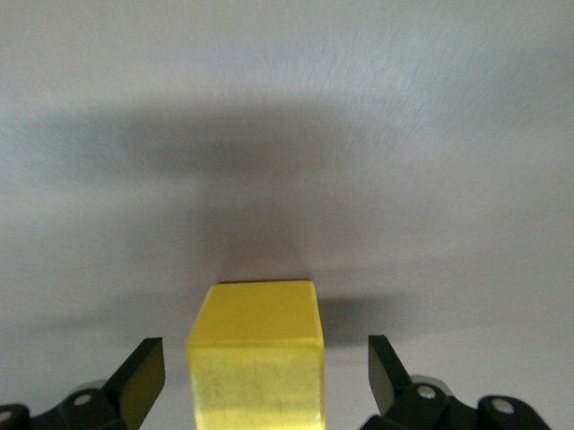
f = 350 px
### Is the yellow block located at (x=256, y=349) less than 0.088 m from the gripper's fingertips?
Yes.

